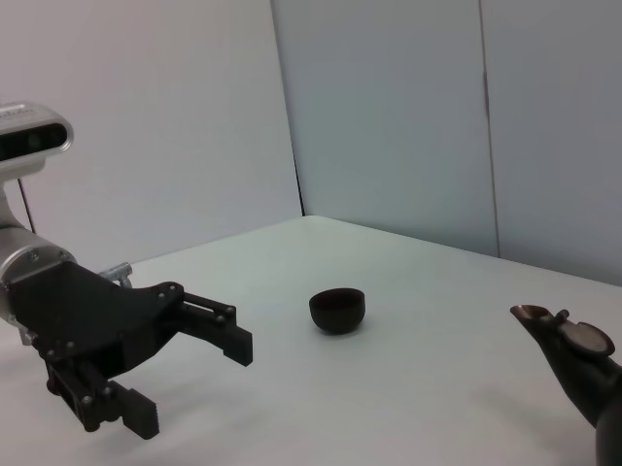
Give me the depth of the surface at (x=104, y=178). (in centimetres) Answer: about 81.5 centimetres
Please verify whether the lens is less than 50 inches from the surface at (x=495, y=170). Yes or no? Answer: yes
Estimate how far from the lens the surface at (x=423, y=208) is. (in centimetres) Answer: about 76.5 centimetres
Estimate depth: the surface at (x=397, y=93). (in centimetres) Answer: about 74.1 centimetres
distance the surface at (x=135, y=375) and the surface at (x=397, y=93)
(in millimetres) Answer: about 458 millimetres
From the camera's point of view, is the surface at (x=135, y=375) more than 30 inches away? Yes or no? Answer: no
